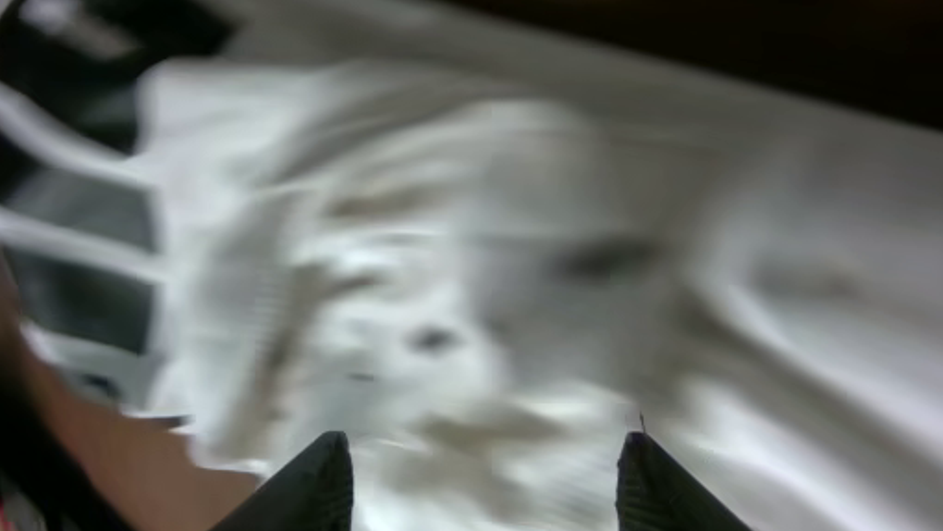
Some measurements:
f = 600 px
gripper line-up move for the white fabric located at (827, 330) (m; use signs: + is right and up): [0.063, 0.014]
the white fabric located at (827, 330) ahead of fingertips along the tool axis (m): 0.023
